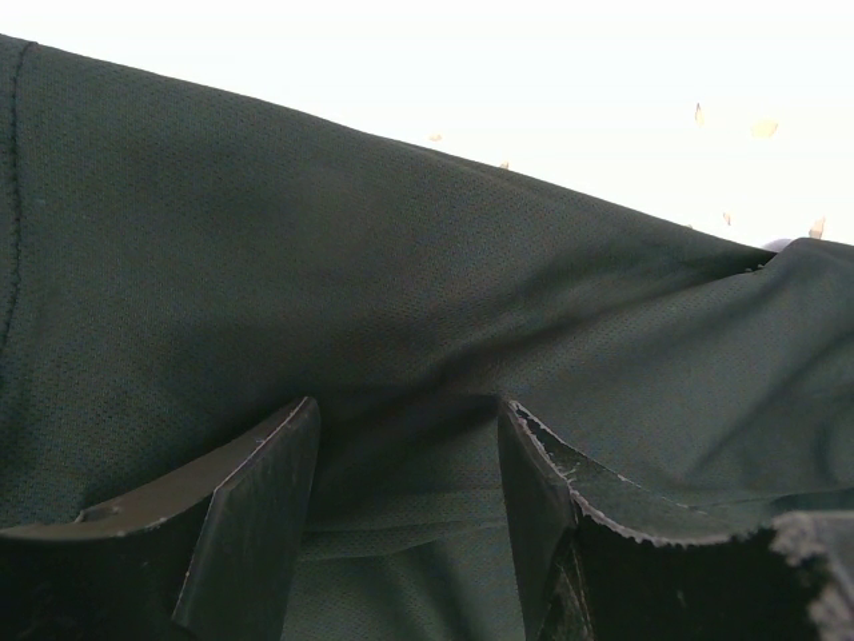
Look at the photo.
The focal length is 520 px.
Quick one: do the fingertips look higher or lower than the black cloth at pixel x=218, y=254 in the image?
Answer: Lower
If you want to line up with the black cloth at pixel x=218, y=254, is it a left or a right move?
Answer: Left
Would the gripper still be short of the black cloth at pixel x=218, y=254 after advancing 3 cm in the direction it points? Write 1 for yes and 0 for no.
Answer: 0
